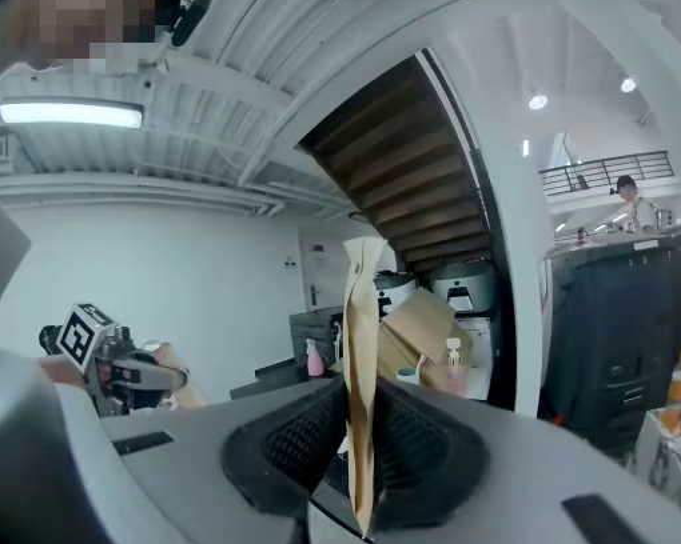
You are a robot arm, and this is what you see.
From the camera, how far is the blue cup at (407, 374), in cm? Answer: The blue cup at (407, 374) sits about 66.2 centimetres away.
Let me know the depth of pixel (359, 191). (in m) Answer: Maybe 2.198 metres.
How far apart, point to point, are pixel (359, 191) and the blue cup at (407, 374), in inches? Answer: approx 79.3 inches
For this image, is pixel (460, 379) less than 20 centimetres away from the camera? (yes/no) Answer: no
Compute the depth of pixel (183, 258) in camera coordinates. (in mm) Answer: 2161 millimetres, roughly.
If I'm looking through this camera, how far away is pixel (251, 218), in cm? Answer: 281.3 centimetres.
